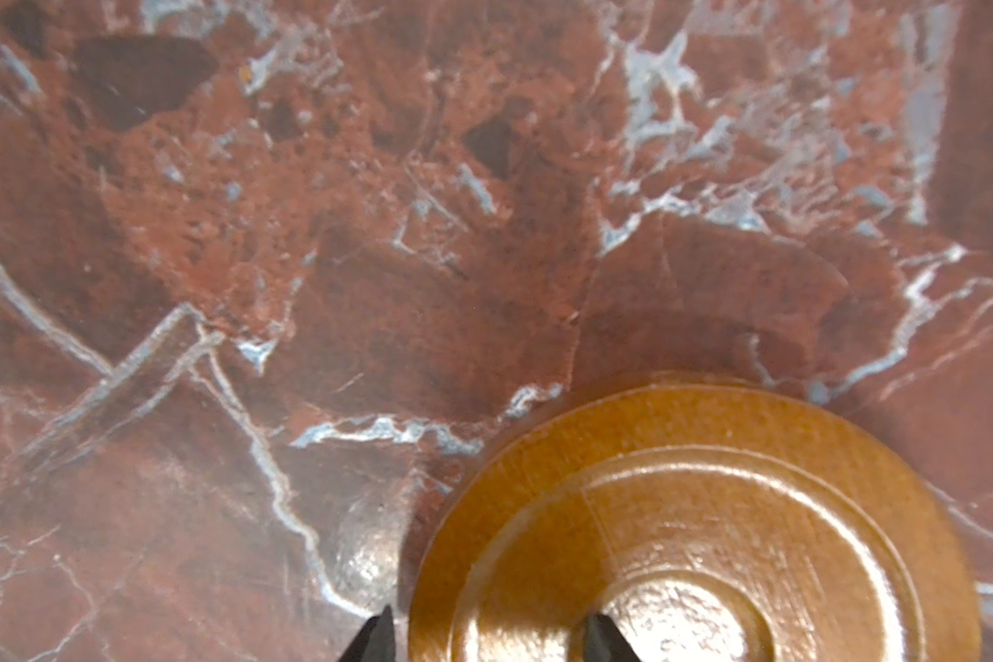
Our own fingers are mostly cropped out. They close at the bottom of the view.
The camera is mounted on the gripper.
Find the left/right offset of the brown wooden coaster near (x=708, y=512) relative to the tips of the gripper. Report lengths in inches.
right 1.6

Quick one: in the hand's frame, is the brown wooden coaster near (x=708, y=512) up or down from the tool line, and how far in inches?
up 1.3

